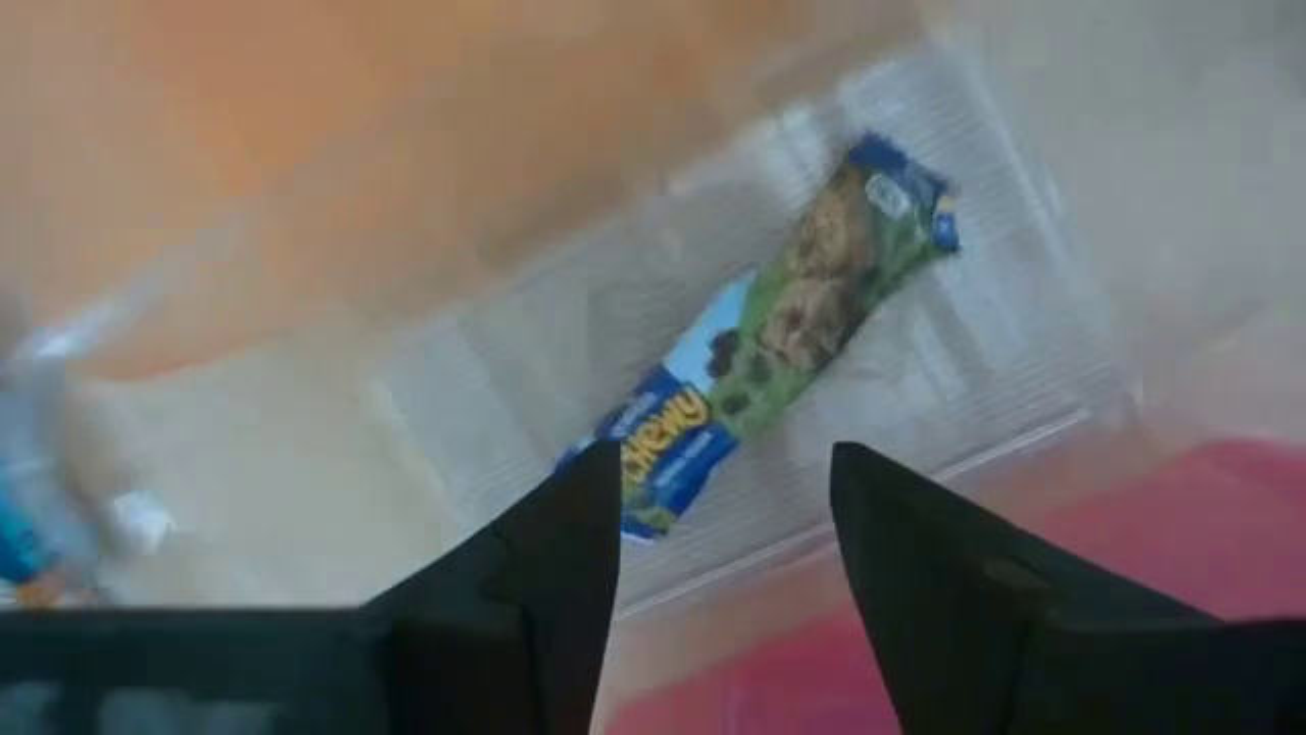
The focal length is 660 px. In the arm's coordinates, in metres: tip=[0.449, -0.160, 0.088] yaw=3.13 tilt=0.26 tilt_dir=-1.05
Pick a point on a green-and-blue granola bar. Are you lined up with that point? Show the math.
Green-and-blue granola bar: pixel (786, 329)
Where the gripper would land: (723, 413)
Offset right in the image ≈ 0.015 m
Offset up in the image ≈ 0.021 m
Image right, in the arm's axes = (cos(yaw), sin(yaw)) = (cos(3.13), sin(3.13)) = (-1.000, 0.012)
Image up, in the arm's axes = (-sin(yaw), cos(yaw)) = (-0.012, -1.000)
Move = offset right × image right + offset up × image up = 0.015 × (-1.000, 0.012) + 0.021 × (-0.012, -1.000) = (-0.015, -0.021) m
Target = tip + move = (0.449, -0.160) + (-0.015, -0.021) = (0.434, -0.181) m
Distance to move = √((-0.015)² + (-0.021)²) = 0.026 m
Lined up (within 0.02 m)? 0.026 ≥ 0.02, so no
